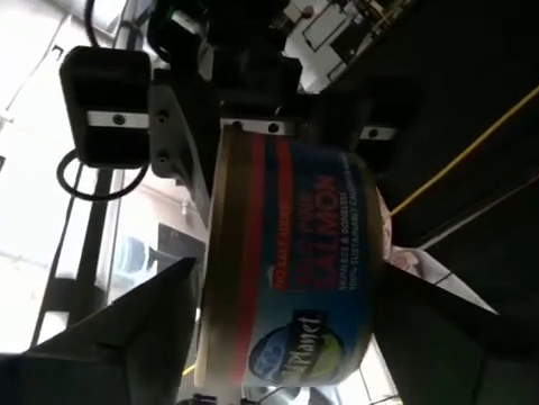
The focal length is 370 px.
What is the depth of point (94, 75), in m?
0.160
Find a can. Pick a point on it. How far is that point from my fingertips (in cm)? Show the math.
Where the fingertips would meet: pixel (287, 270), depth ≈ 11.0 cm
Can: pixel (293, 260), depth ≈ 9.1 cm
Forward = object depth - fingertip depth = 9.1 - 11.0 = -1.9 cm
Right of the fingertips ≈ 0.0 cm
Down from the fingertips ≈ -0.6 cm
Total distance = sqrt(forward^2 + right^2 + down^2) = sqrt((-1.9)^2 + 0.0^2 + (-0.6)^2) = 2.0 cm
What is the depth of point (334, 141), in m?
0.170
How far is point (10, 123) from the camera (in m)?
2.130
